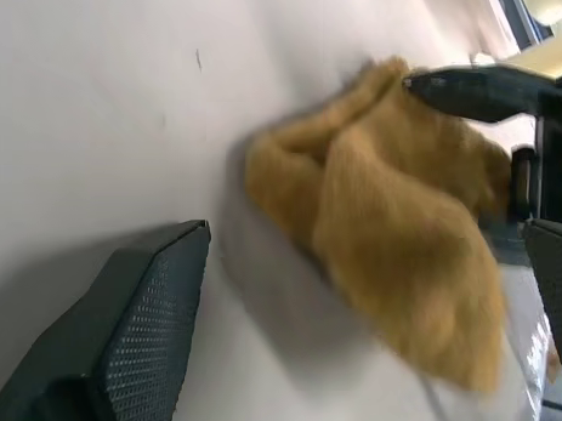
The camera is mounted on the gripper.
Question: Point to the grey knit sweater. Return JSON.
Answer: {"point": null}

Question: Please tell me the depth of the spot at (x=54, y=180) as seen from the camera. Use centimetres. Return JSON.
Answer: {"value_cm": 8.6}

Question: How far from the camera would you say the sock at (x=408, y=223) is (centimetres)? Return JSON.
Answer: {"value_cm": 11.4}

